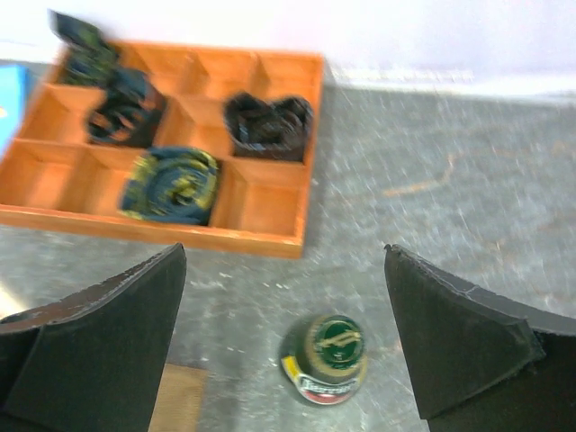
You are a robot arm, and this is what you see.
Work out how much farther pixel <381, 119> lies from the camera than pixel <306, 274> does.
8.9 cm
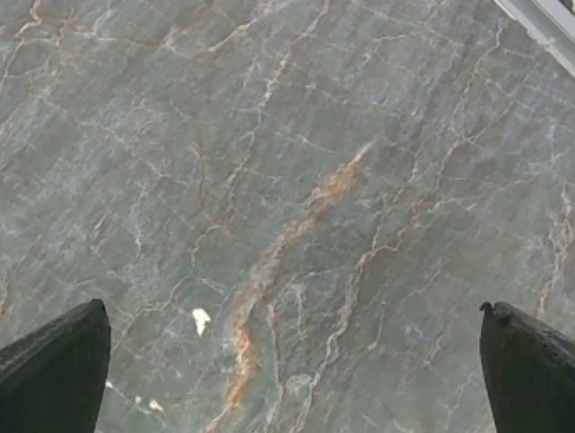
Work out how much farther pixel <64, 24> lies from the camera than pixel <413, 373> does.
5.9 cm
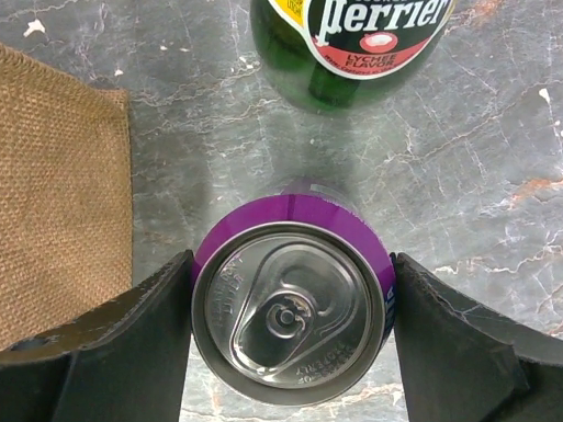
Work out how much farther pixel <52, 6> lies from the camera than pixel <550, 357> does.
15.6 cm
